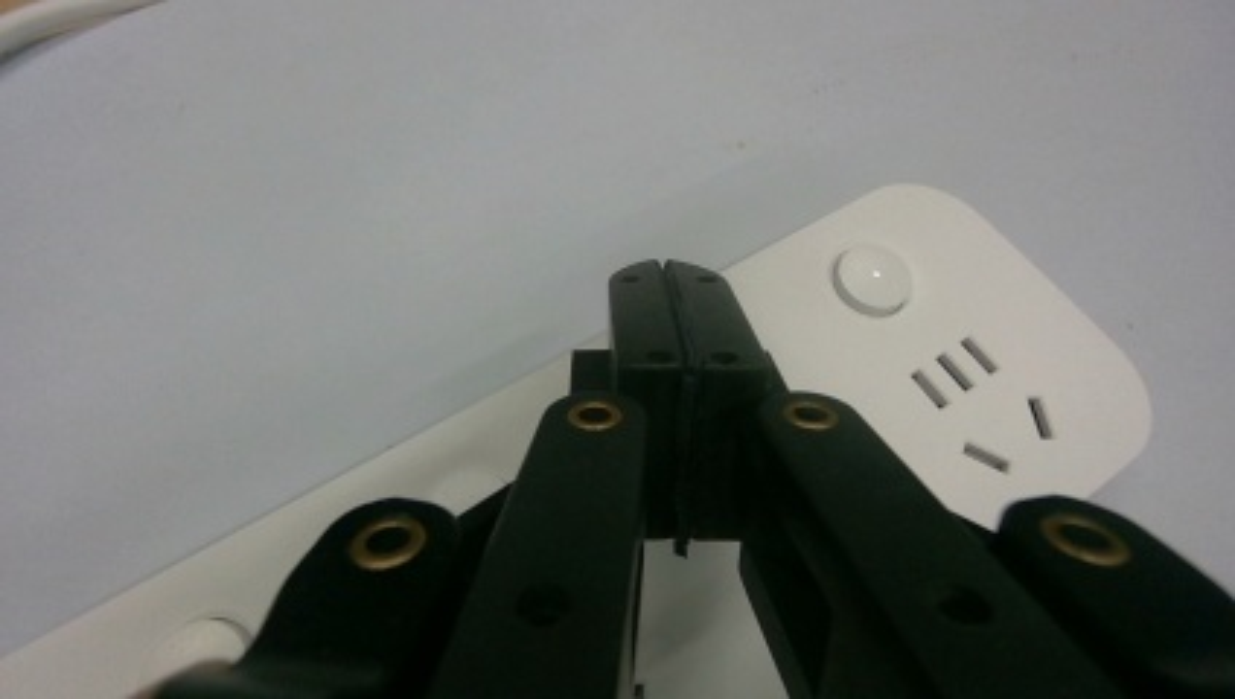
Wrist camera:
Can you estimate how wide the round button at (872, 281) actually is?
0.6 inches
